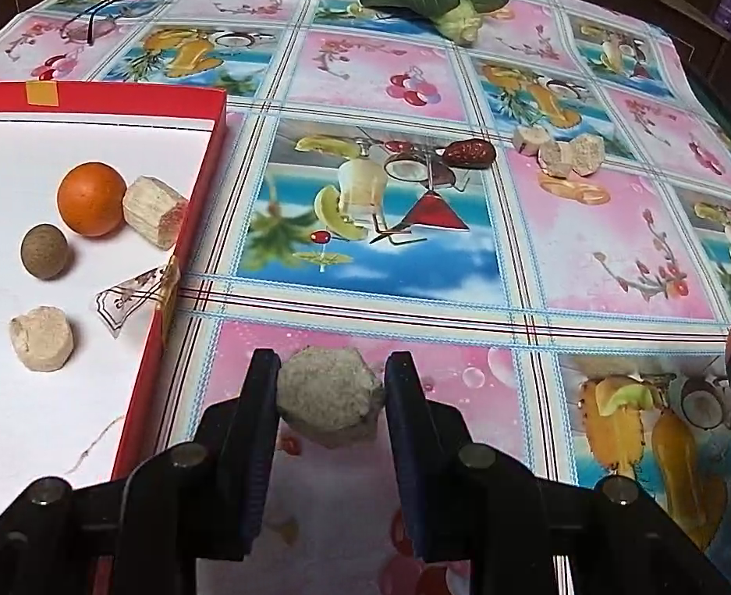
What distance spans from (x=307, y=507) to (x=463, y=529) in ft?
0.307

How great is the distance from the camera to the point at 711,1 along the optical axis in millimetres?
1017

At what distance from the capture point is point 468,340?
7.99 inches

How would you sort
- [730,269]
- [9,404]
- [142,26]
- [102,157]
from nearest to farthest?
[9,404] → [102,157] → [730,269] → [142,26]

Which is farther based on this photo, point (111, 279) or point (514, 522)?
point (111, 279)

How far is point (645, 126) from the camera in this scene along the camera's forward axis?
36.6cm

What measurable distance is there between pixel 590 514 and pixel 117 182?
206 millimetres

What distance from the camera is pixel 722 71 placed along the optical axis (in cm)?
103.4

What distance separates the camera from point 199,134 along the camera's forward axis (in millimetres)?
254

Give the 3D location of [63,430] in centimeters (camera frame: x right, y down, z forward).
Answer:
(-10.7, 5.2, 14.5)

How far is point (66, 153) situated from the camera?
0.227 metres

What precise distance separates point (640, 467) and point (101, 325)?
0.232 meters

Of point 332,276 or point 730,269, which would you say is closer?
point 332,276

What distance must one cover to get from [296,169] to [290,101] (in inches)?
2.80

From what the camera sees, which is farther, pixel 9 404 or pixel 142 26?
pixel 142 26

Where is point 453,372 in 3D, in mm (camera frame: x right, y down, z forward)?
(36, 31, 192)

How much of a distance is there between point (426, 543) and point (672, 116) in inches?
19.50

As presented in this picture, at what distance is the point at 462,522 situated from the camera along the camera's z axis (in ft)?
0.236

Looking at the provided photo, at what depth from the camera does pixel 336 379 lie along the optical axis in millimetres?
114

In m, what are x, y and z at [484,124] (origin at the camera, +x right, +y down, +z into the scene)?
(0.083, -0.117, 0.309)

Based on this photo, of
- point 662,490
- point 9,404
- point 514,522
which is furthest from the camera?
point 662,490

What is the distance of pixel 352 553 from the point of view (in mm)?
144

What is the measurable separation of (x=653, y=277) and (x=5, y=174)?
1.231 ft
